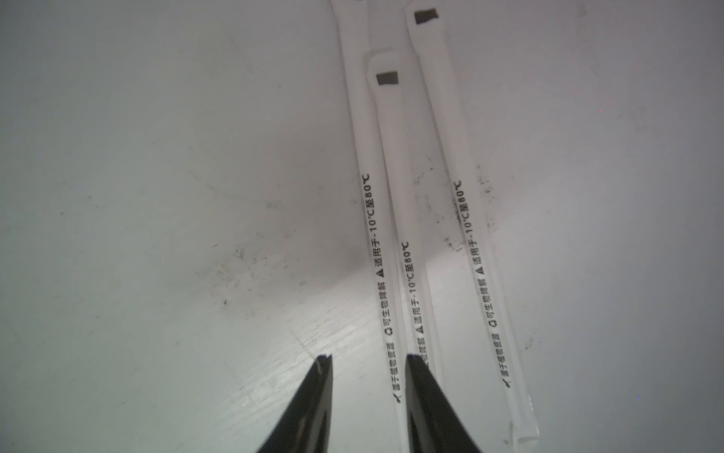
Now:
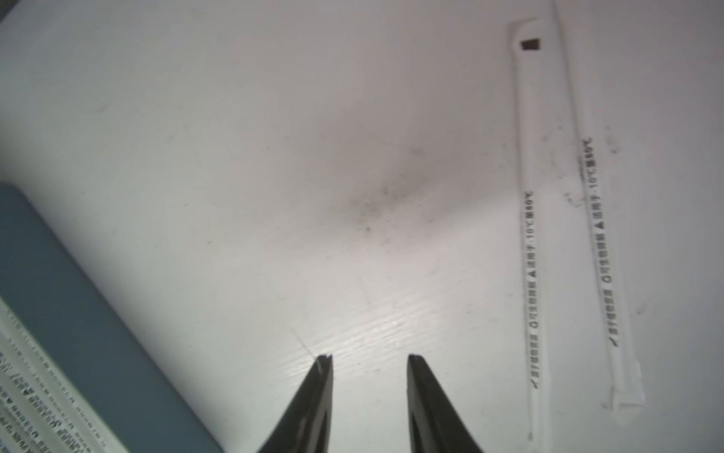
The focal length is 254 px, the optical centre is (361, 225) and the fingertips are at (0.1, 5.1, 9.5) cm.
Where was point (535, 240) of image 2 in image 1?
[417, 294]
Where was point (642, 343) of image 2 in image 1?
[532, 379]
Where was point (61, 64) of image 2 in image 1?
out of view
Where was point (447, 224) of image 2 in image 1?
[321, 286]
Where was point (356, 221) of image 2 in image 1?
[209, 294]
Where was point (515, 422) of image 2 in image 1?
out of view
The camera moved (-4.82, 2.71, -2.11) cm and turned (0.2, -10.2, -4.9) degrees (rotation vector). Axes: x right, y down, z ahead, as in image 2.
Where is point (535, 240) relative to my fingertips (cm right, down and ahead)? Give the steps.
Same point in image 1: (417, 294)
Lens distortion: small
Without the rotation = (417, 294) rotated by (-0.2, 10.2, 4.9) degrees = (460, 306)
Parallax in x = 460 - 535 = -75 px
Pixels from centre = 460 - 361 = 99 px
Depth = (focal length * move right - pixels from centre * move ahead) / parallax = (254 * (-4.82) - 99 * (-2.11)) / (-75) = (-1224.28 - (-208.89)) / (-75) = -1015.39 / (-75) = 13.5 cm
Right of the camera = (x - centre x) * depth / focal length = (535 - 361) * 13.5 / 254 = 9.2 cm
Down from the camera = (y - centre y) * depth / focal length = (240 - 225) * 13.5 / 254 = 0.8 cm
Offset = (right, down, depth) - fingertips = (9.2, 0.8, 13.5) - (0.1, 5.1, 9.5) = (9.1, -4.3, 4.0) cm
Between the fingers? no
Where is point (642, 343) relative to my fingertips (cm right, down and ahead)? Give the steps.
Same point in image 1: (532, 379)
Lens distortion: small
Without the rotation = (532, 379) rotated by (-0.2, 10.2, 4.9) degrees = (591, 422)
Parallax in y = 422 - 343 = 79 px
Pixels from centre = 422 - 225 = 197 px
Depth = (focal length * move down - pixels from centre * move ahead) / parallax = (254 * 2.71 - 197 * (-2.11)) / 79 = (688.34 - (-415.67)) / 79 = 1104.01 / 79 = 14.0 cm
Right of the camera ~ 15.6 cm
Down from the camera ~ 6.0 cm
Offset = (right, down, depth) - fingertips = (15.6, 6.0, 14.0) - (0.1, 5.1, 9.5) = (15.5, 0.9, 4.5) cm
Between the fingers? no
